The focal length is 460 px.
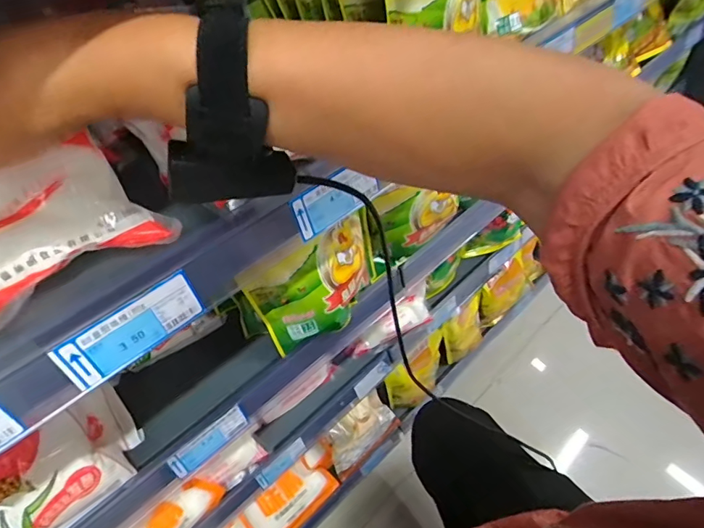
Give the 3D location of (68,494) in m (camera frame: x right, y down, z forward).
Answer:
(-0.239, 0.194, 0.385)

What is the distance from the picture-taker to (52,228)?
279 millimetres

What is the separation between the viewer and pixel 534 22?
1.481 feet

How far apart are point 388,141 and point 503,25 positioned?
0.296m

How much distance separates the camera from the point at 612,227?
195 millimetres

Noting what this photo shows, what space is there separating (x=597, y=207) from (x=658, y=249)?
3.1 centimetres

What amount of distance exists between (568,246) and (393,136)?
9.8 cm

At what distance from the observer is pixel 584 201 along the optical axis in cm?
20.5

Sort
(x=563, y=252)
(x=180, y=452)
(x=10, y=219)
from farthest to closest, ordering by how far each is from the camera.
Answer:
(x=180, y=452) → (x=10, y=219) → (x=563, y=252)

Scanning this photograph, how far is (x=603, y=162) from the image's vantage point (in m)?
0.200

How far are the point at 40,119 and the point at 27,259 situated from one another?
0.106 metres

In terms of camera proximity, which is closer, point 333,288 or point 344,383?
point 333,288

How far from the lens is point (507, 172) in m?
0.220

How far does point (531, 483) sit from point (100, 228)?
614 millimetres

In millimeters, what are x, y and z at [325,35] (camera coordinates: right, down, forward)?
(-11, -98, 196)

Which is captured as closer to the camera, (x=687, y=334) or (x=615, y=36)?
(x=687, y=334)

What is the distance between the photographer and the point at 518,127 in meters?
0.212

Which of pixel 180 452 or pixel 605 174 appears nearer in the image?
pixel 605 174

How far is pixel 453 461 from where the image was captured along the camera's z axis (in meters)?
0.714

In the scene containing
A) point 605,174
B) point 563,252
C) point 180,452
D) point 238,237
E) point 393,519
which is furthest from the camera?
point 393,519

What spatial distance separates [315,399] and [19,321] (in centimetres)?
49.9

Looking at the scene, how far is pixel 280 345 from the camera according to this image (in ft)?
1.583

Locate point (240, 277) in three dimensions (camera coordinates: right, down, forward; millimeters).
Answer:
(-102, 12, 417)
